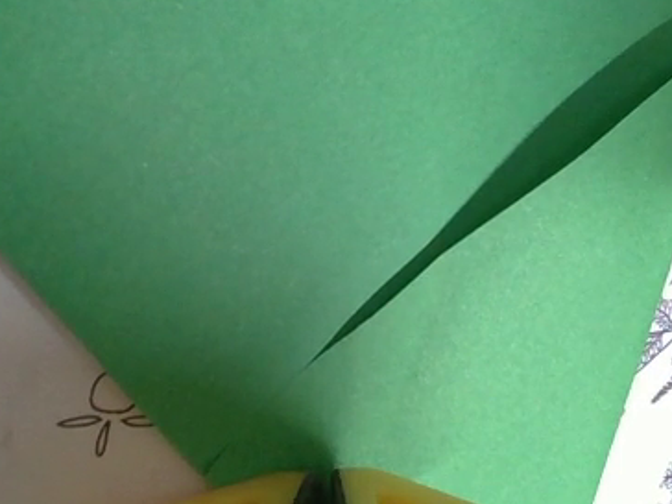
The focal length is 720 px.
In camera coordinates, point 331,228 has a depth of 83 millimeters.
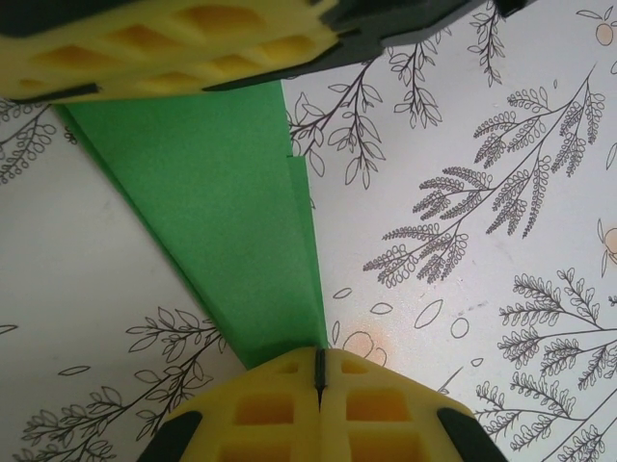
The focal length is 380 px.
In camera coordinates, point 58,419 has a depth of 79 millimeters.
